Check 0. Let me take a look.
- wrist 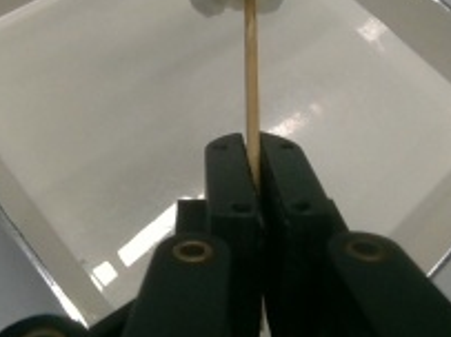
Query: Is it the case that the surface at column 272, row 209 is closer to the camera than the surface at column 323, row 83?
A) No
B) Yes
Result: B
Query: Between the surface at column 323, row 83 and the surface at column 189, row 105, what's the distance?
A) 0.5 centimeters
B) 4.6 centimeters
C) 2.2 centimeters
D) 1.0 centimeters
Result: B
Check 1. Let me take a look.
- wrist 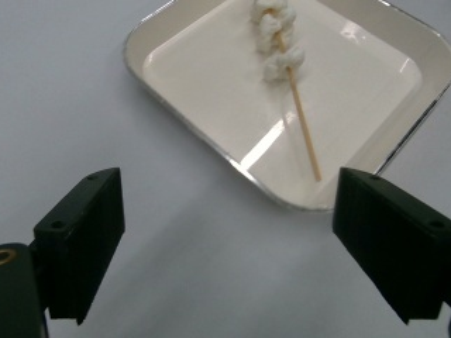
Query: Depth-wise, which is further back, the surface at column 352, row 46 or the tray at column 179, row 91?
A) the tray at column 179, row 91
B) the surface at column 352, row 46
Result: B
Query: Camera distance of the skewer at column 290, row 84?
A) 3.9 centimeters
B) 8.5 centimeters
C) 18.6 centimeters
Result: C
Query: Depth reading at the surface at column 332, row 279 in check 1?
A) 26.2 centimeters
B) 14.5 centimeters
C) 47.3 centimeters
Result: B
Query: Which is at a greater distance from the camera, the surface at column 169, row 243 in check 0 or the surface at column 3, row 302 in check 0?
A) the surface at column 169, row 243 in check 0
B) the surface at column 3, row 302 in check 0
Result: B
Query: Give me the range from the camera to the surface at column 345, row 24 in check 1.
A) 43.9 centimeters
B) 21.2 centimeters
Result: B
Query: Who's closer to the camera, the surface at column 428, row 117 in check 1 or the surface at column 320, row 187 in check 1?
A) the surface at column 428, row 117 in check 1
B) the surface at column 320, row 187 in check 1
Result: B
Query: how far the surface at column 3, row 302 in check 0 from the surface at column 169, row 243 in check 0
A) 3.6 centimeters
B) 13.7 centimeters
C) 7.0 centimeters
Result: C
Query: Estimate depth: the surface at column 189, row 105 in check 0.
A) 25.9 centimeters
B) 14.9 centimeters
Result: B
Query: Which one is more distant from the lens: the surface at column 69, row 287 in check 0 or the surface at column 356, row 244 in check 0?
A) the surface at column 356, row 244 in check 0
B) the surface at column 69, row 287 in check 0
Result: B
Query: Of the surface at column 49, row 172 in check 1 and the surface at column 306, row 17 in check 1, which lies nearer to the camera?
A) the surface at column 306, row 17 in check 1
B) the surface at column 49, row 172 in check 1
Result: B
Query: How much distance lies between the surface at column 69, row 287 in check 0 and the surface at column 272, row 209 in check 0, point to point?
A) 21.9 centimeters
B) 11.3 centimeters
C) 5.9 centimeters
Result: C
